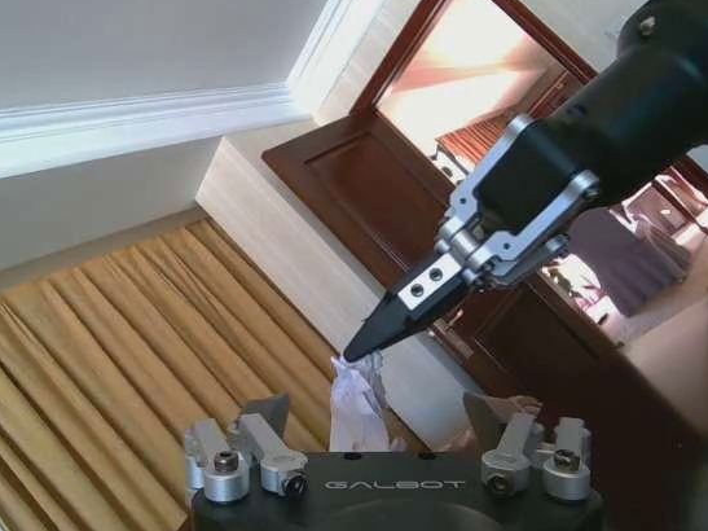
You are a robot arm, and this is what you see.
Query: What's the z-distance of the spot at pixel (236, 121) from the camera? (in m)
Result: Approximately 2.501 metres.
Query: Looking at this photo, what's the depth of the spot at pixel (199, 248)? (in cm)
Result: It's 299.6 centimetres away.
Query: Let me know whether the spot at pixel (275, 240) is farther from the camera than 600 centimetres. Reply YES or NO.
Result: NO
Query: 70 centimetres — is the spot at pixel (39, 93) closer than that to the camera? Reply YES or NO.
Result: NO
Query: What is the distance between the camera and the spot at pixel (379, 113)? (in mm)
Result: Looks like 2781 millimetres.
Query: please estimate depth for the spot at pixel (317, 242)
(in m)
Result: Close to 2.301 metres.
